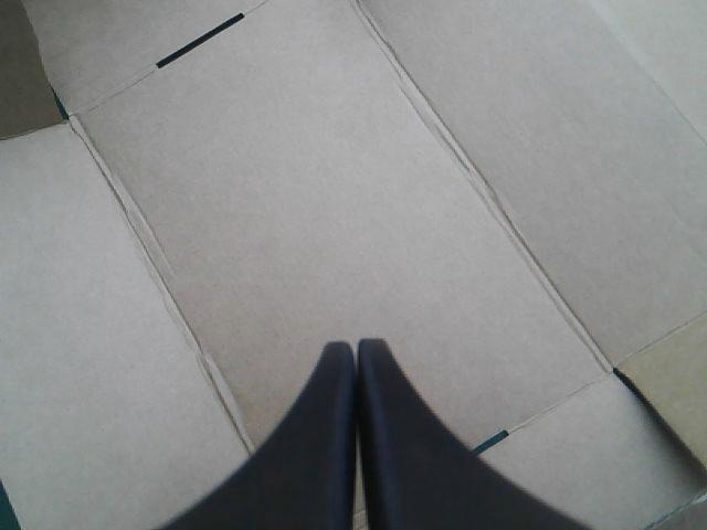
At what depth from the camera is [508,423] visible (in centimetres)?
27.1

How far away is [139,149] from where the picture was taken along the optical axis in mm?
316

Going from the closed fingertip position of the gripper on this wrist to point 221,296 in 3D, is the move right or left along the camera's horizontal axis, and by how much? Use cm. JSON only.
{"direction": "left", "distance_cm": 7.1}

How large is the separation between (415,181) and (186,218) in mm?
129

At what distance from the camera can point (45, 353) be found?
0.299 meters

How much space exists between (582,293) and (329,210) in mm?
137

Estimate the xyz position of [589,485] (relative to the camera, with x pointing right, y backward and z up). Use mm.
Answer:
(114, -263, -118)

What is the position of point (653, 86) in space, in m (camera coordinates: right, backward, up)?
(0.162, -0.295, 0.081)

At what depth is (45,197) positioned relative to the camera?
0.316 metres

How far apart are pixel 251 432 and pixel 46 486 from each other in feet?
0.362

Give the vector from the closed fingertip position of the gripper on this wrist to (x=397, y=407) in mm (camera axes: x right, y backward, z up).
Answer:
(6, 33, 4)

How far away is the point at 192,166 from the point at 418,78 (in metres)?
0.137

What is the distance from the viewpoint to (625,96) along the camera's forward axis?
0.295 m

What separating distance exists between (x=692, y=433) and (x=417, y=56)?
0.776 feet

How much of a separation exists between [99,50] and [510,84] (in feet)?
0.792

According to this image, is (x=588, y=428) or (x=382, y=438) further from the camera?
(x=588, y=428)

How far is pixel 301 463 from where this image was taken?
0.073m

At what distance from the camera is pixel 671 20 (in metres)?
0.301

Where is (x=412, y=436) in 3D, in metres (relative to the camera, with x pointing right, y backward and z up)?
(0.009, -0.079, -0.029)

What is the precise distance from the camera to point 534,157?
0.962 feet

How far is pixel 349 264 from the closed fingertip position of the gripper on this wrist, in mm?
172

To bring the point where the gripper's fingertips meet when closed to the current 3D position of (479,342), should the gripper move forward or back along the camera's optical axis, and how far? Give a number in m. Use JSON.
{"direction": "forward", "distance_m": 0.158}

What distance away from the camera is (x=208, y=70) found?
0.321m

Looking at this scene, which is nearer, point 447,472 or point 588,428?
point 447,472

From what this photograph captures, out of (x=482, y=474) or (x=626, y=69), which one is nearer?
(x=482, y=474)
